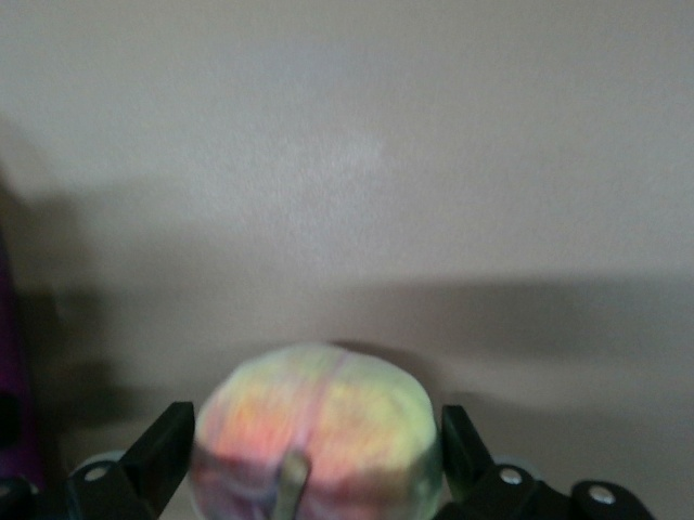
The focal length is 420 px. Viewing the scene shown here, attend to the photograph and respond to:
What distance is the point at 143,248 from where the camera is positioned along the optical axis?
18.8 centimetres

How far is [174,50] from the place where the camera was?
18.2 centimetres

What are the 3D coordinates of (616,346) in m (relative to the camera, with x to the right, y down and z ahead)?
(0.101, 0.032, 0.157)

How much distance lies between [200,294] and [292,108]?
0.089 m

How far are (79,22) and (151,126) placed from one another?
0.060 m

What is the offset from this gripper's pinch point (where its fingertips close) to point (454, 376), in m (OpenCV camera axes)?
(0.053, -0.014, 0.004)

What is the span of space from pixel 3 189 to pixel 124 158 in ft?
0.217

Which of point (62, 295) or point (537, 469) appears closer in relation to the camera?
point (537, 469)

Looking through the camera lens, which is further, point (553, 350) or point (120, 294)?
point (120, 294)

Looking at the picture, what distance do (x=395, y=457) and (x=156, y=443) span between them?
0.070 metres

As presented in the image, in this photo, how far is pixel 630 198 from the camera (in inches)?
6.06

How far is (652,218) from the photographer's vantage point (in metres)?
0.153

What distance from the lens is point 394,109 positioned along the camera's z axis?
0.167 meters

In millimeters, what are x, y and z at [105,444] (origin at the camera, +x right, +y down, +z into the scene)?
(-115, 86, 196)

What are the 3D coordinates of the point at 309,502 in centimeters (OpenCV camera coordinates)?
(-1.1, 6.7, 11.7)

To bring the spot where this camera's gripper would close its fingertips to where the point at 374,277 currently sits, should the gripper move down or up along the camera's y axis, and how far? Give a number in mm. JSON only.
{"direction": "up", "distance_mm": 53}

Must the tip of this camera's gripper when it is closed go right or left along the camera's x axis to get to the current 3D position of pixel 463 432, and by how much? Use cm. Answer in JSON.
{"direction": "right", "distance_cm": 4.5}

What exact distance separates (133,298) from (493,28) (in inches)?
7.45

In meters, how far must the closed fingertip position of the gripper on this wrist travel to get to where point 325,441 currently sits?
0.044

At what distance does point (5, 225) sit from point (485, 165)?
0.729ft

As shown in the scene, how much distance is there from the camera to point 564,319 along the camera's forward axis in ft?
0.524

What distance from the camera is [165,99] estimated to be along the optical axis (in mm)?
184

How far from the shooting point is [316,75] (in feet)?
0.564

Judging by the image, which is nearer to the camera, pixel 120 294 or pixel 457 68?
pixel 457 68

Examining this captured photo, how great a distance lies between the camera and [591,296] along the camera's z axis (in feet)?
0.517
